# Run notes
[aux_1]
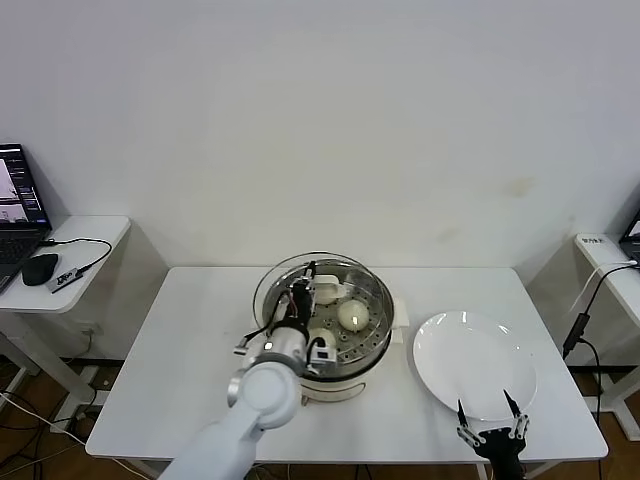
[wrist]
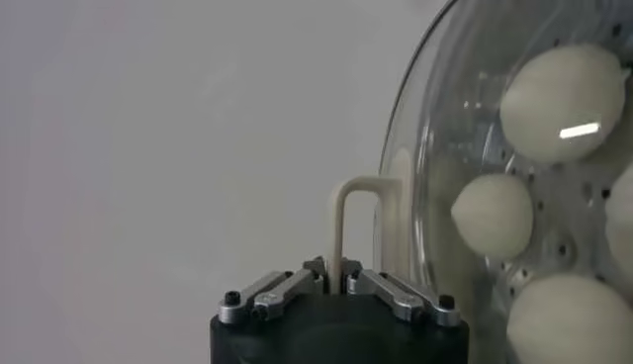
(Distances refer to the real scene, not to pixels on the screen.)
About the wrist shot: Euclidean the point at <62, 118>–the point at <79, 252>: 9 inches
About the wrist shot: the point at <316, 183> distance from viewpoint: 21 inches
